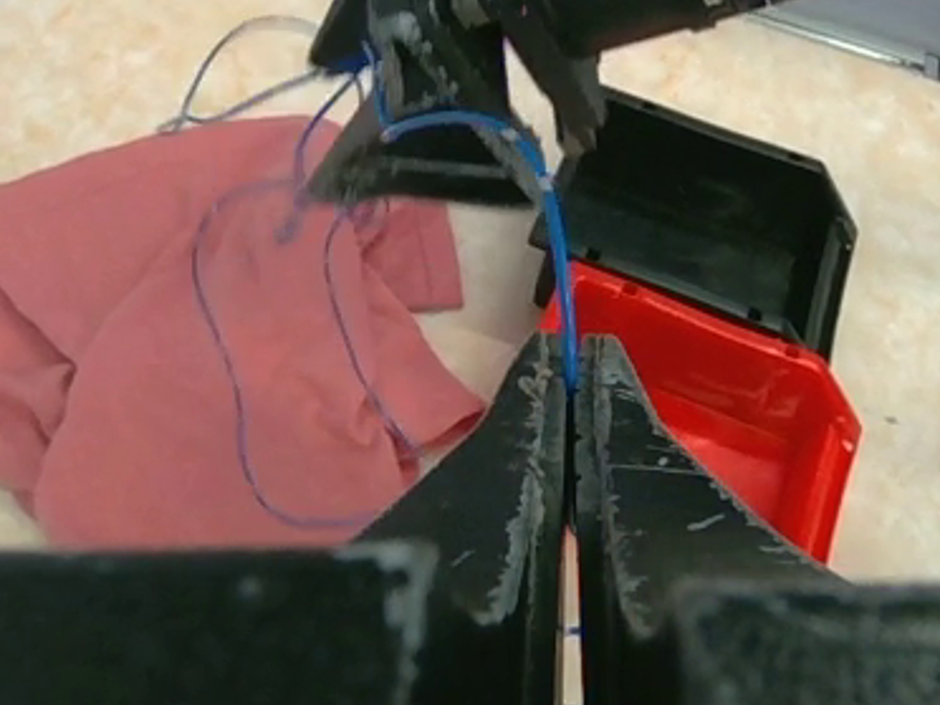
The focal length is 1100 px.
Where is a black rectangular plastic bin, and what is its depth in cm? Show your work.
Location: (708, 216)
Endpoints: (569, 159), (846, 268)
Span in the image = sqrt((846 - 569)^2 + (268 - 159)^2) = 298 px
Actual span ≈ 18.0 cm
Depth = focal length * actual span / span in the image = 1100 * 18.0 / 298 = 66.4 cm
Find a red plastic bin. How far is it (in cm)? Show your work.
Location: (746, 392)
Endpoints: (608, 271), (845, 488)
Span in the image = sqrt((845 - 608)^2 + (488 - 271)^2) = 321 px
Actual span ≈ 16.5 cm
Depth = focal length * actual span / span in the image = 1100 * 16.5 / 321 = 56.5 cm
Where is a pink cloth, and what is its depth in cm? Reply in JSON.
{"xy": [8, 360], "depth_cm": 55.9}
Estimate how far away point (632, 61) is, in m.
0.763
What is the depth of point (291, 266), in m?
0.572
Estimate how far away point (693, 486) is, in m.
0.093
